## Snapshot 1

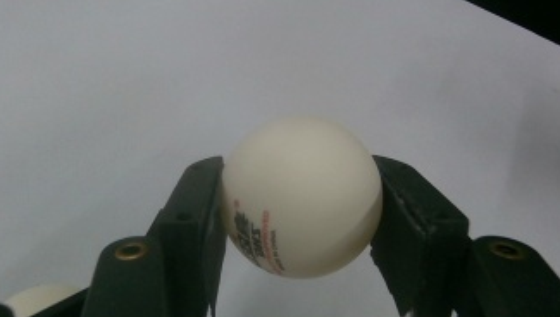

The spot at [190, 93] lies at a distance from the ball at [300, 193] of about 176 mm.
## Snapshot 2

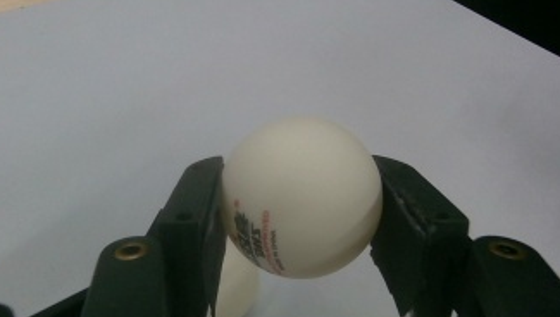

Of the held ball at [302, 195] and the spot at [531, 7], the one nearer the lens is the held ball at [302, 195].
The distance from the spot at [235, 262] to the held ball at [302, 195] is 96 mm.
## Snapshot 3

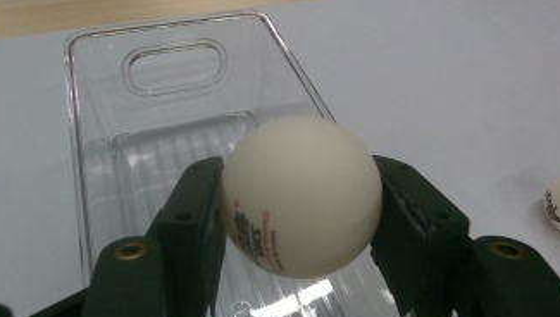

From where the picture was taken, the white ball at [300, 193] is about 66 mm away.
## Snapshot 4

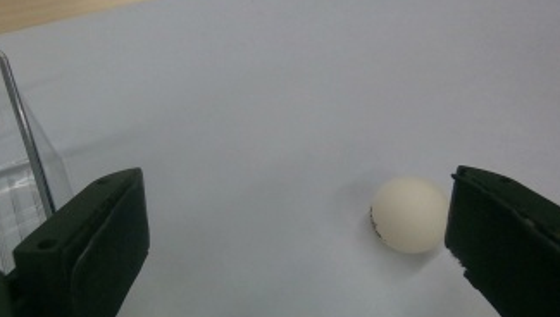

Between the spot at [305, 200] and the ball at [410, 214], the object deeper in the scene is the spot at [305, 200].
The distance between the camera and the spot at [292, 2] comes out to 326 mm.
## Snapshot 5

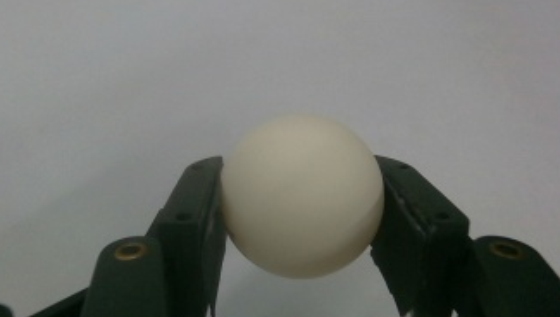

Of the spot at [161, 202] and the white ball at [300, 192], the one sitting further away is the spot at [161, 202].
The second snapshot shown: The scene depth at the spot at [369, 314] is 187 mm.
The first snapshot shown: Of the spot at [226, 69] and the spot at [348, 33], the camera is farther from the spot at [348, 33].
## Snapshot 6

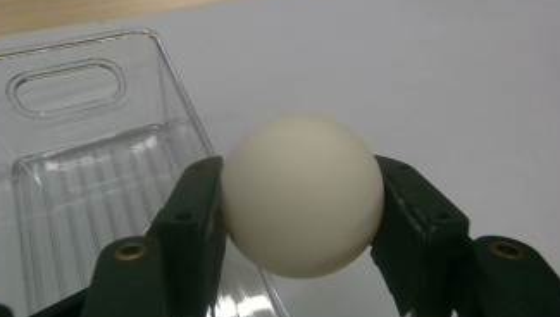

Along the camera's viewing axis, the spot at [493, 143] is 281 mm out.
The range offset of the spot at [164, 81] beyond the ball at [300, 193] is 144 mm.
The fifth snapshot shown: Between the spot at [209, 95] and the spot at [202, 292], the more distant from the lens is the spot at [209, 95].
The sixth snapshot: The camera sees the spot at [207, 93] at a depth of 268 mm.
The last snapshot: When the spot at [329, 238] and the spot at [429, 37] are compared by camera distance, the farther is the spot at [429, 37].
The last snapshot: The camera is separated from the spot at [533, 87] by 327 mm.
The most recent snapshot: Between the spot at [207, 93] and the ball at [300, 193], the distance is 212 mm.
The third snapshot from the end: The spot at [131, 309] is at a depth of 171 mm.
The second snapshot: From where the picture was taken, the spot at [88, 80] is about 241 mm away.
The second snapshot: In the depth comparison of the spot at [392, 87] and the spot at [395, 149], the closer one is the spot at [395, 149].
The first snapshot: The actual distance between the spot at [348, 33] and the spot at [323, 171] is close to 268 mm.
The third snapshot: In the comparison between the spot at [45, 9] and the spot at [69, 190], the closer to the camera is the spot at [69, 190].
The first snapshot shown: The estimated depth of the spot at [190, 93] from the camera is 225 mm.
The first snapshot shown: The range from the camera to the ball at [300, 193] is 65 mm.
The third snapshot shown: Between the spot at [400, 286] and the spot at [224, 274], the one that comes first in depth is the spot at [400, 286].
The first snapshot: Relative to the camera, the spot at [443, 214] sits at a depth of 71 mm.
